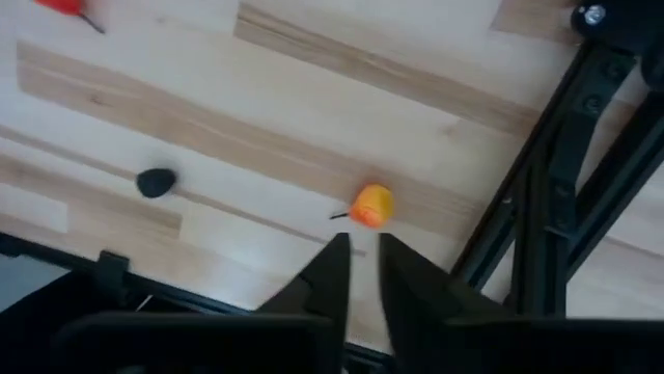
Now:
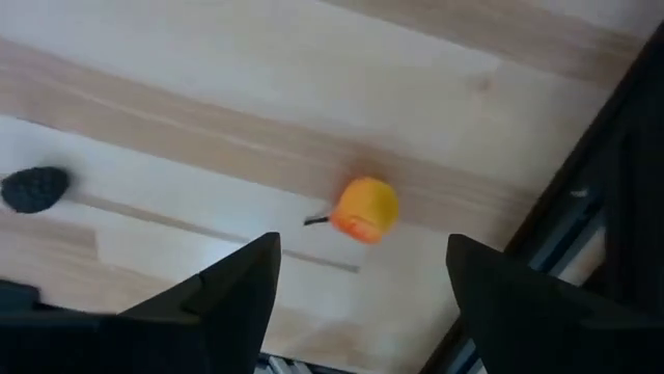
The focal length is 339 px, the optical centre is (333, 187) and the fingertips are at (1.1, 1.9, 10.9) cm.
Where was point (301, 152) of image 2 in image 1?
[332, 168]
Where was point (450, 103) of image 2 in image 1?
[427, 142]
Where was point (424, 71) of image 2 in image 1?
[411, 121]
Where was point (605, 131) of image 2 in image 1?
[522, 164]
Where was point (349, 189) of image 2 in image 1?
[362, 192]
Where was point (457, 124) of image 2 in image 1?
[432, 155]
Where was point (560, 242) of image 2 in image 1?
[497, 238]
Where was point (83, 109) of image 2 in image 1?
[196, 133]
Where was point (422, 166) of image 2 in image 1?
[411, 181]
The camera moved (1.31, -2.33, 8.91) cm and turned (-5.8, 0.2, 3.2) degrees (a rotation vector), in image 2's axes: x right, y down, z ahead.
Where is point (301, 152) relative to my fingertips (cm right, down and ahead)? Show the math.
Same point in image 1: (332, 168)
Lens distortion: small
With the camera's turn undone = (332, 168) rotated by (5.8, -0.2, -3.2) degrees = (329, 133)
Parallax in x = 329 - 301 = 28 px
Pixels from centre = 329 - 333 = -4 px
Depth = (focal length * move right - pixels from centre * move ahead) / parallax = (339 * 1.31 - (-4) * 8.91) / 28 = (444.09 - (-35.64)) / 28 = 479.73 / 28 = 17.1 cm
Right of the camera = (x - centre x) * depth / focal length = (301 - 333) * 17.1 / 339 = -1.6 cm
Down from the camera = (y - centre y) * depth / focal length = (152 - 187) * 17.1 / 339 = -1.8 cm
Offset = (right, down, depth) - fingertips = (-1.6, -1.8, 17.1) - (1.1, 1.9, 10.9) = (-2.7, -3.7, 6.2) cm
Would the fingertips close on that exact spot? no
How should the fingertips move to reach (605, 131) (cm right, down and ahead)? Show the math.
Same point in image 1: (522, 164)
Lens distortion: small
With the camera's turn undone = (522, 164) rotated by (5.8, -0.2, -3.2) degrees = (520, 119)
Parallax in x = 520 - 605 = -85 px
Pixels from centre = 520 - 333 = 187 px
Depth = (focal length * move right - pixels from centre * move ahead) / parallax = (339 * 1.31 - 187 * 8.91) / (-85) = (444.09 - 1666.17) / (-85) = -1222.08 / (-85) = 14.4 cm
Right of the camera: about 11.7 cm
Down from the camera: about -2.4 cm
Offset = (right, down, depth) - fingertips = (11.7, -2.4, 14.4) - (1.1, 1.9, 10.9) = (10.6, -4.3, 3.5) cm
Would the fingertips close on that exact spot? no
